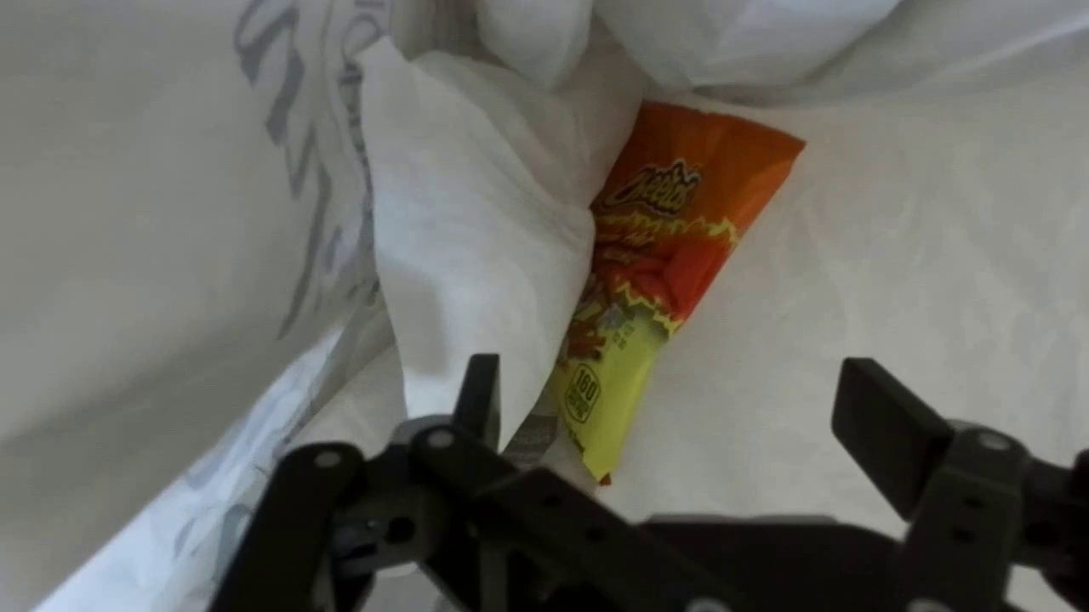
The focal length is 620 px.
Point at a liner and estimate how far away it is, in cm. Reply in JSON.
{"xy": [493, 195], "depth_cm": 18.5}
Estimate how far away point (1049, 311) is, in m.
0.148
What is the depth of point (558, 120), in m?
0.216
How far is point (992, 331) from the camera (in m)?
0.159
